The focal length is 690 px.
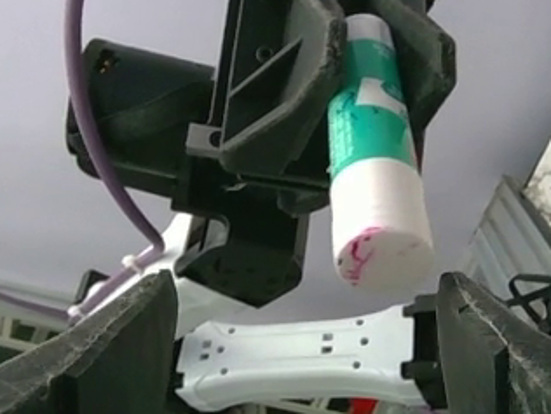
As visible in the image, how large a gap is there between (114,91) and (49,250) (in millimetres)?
534

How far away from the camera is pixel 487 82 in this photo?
2.324ft

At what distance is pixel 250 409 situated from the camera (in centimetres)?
298.8

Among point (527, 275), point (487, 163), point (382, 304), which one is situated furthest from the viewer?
point (382, 304)

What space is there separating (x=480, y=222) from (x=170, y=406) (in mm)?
429

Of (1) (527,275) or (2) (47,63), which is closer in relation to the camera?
(1) (527,275)

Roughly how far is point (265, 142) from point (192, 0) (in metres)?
0.510

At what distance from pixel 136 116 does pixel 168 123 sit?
0.014m

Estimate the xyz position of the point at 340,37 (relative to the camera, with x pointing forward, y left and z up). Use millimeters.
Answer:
(163, -16, 41)

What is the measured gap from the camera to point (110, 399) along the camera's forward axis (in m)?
0.112

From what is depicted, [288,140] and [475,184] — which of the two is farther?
[475,184]

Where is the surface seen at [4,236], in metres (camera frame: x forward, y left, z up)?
(0.792, 0.303, -0.033)

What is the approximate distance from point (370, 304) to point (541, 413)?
30.75 inches

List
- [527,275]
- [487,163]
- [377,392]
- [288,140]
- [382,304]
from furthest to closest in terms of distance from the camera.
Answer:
[382,304]
[487,163]
[527,275]
[377,392]
[288,140]

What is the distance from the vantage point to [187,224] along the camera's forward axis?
16.28 inches

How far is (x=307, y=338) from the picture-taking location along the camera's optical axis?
525 millimetres

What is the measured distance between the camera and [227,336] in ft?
1.805

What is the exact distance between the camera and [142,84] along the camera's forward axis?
31.0 centimetres

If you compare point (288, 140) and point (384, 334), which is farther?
point (384, 334)

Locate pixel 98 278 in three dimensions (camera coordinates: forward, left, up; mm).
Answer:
(548, 137, -56)

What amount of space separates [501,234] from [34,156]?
1.675 ft

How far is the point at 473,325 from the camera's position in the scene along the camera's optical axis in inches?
4.48

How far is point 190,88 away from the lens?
1.021 feet
